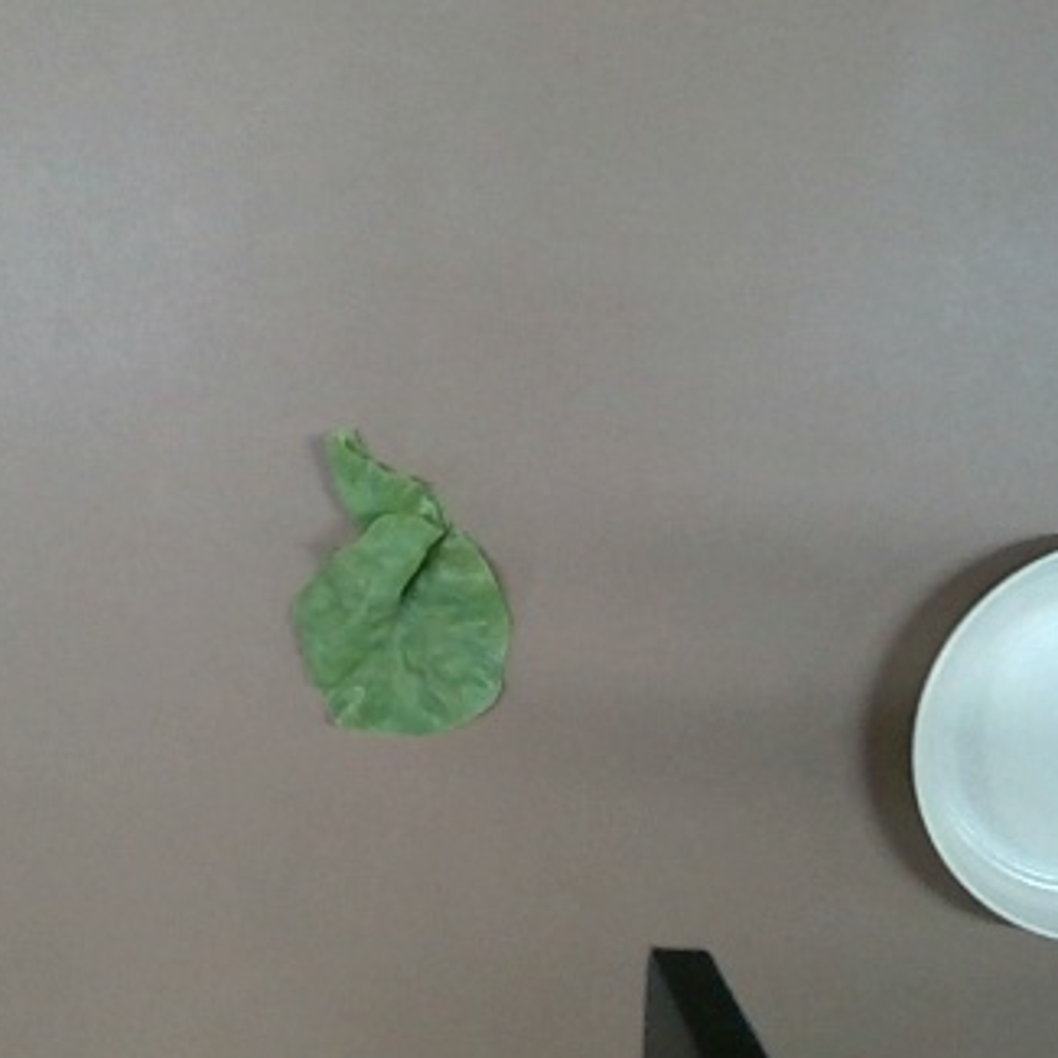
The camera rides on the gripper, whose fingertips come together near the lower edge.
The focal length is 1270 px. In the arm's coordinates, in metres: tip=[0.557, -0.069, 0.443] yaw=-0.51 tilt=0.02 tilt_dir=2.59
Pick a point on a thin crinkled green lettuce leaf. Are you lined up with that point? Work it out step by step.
Thin crinkled green lettuce leaf: pixel (398, 620)
Where the gripper would land: (354, 586)
Offset right in the picture ≈ 0.021 m
Offset up in the picture ≈ -0.017 m
Picture right, in the arm's axes = (cos(yaw), sin(yaw)) = (cos(-0.51), sin(-0.51)) = (0.873, -0.488)
Picture up, in the arm's axes = (-sin(yaw), cos(yaw)) = (0.488, 0.873)
Move = offset right * picture right + offset up * picture up = 0.021 * (0.873, -0.488) + (-0.017) * (0.488, 0.873) = (0.010, -0.025) m
Target = tip + move = (0.557, -0.069) + (0.010, -0.025) = (0.567, -0.094) m
Length of the move = sqrt(0.010^2 + (-0.025)^2) = 0.027 m
Lined up (within 0.02 m)? 0.027 >= 0.02, so no
